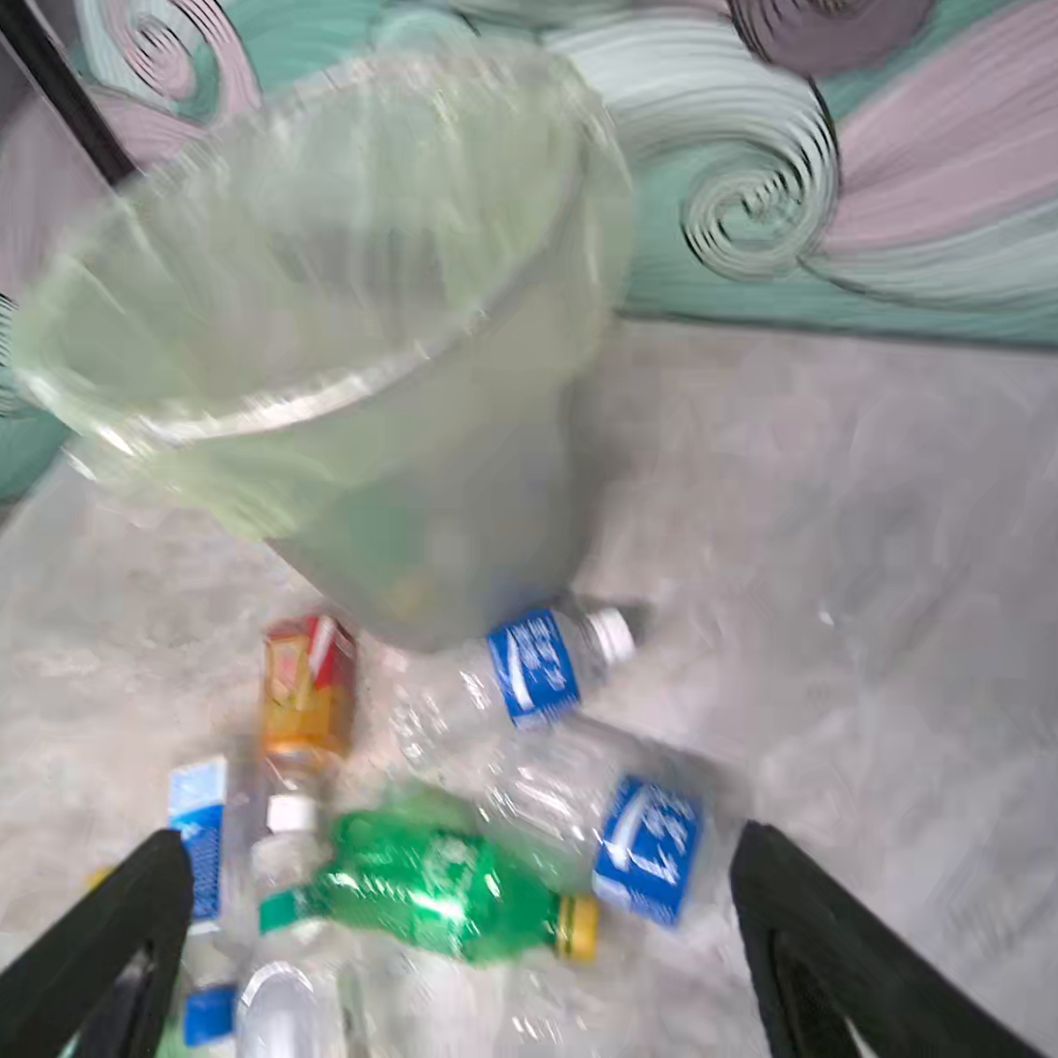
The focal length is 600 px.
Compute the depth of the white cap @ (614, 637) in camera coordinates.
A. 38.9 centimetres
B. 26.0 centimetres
A
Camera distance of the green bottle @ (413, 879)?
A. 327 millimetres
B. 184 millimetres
A
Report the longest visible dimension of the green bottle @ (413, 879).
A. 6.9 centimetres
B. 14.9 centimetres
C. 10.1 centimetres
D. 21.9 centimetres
B
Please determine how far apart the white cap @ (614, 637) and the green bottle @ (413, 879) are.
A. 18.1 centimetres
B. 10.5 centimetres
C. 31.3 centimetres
A
